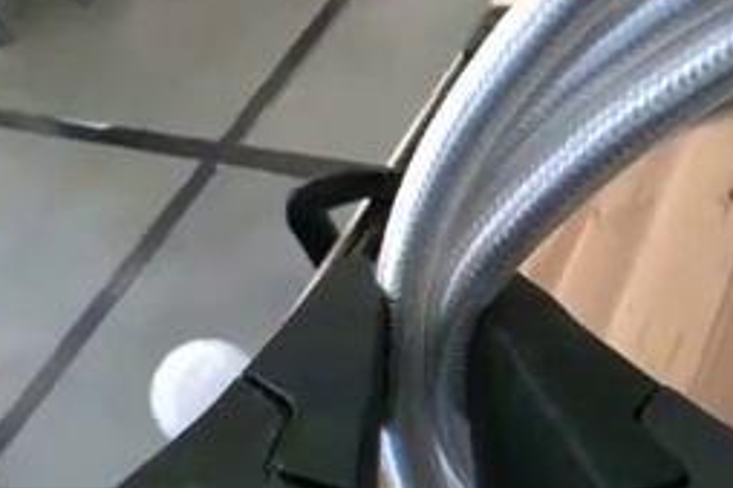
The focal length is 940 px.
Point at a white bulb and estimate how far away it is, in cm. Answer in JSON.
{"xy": [206, 365], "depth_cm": 48.5}
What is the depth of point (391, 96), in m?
2.35
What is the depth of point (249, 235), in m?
2.18
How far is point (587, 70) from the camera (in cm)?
8.7
